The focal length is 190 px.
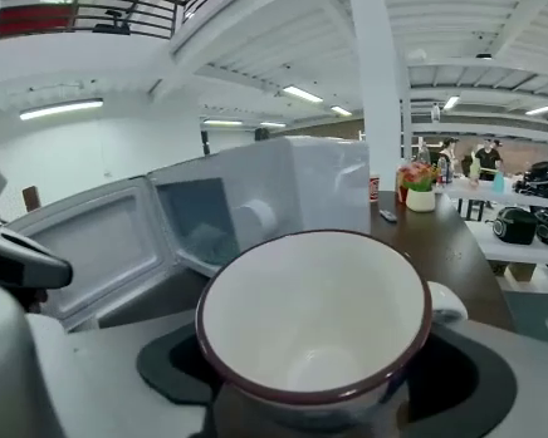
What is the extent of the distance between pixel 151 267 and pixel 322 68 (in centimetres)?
373.4

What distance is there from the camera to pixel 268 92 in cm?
347.2

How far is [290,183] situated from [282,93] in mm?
3934

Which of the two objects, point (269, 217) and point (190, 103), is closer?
point (269, 217)

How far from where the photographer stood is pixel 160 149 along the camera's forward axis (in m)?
3.331

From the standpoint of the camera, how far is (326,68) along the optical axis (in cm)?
275.1

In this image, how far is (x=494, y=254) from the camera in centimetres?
71.3

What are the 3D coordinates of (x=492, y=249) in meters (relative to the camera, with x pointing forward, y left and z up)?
(0.759, -1.442, -0.202)

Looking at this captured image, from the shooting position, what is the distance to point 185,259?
0.440 metres

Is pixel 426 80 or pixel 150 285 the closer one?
pixel 150 285

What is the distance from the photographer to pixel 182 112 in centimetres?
355.2

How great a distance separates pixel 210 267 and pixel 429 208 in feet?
2.422

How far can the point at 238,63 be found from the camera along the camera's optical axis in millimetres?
2515

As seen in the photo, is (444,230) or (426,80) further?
(426,80)

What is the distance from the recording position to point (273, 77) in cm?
312.9

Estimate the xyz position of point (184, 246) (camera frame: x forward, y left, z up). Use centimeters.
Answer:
(47.4, 22.6, -6.7)

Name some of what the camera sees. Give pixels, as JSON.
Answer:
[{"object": "cup", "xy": [316, 326]}]

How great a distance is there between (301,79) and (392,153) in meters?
3.322
